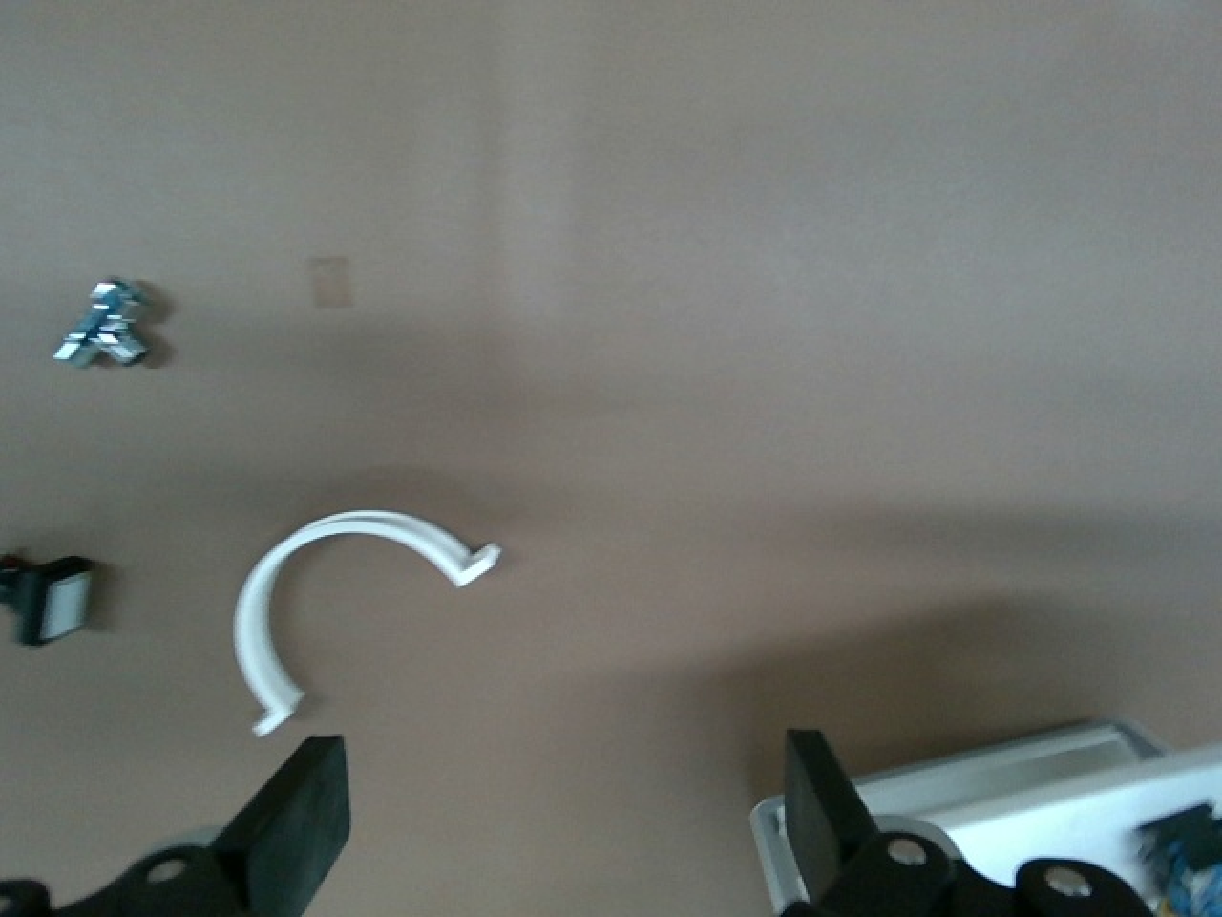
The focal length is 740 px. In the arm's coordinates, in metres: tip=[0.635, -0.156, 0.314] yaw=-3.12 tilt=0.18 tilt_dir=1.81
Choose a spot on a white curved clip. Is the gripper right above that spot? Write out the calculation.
White curved clip: at (256, 610)
Spot straight below the gripper: (580, 435)
Gap right in the image ≈ -0.211 m
Gap up in the image ≈ -0.105 m
Image right, in the arm's axes = (cos(yaw), sin(yaw)) = (cos(-3.12), sin(-3.12)) = (-1.000, -0.022)
Image up, in the arm's axes = (-sin(yaw), cos(yaw)) = (0.022, -1.000)
Move = gap right × image right + gap up × image up = -0.211 × (-1.000, -0.022) + (-0.105) × (0.022, -1.000) = (0.209, 0.110) m
Target = tip + move = (0.635, -0.156) + (0.209, 0.110) = (0.844, -0.046) m
Length of the move = √(0.209² + 0.110²) = 0.236 m
Lined up (within 0.02 m)? 0.236 ≥ 0.02, so no
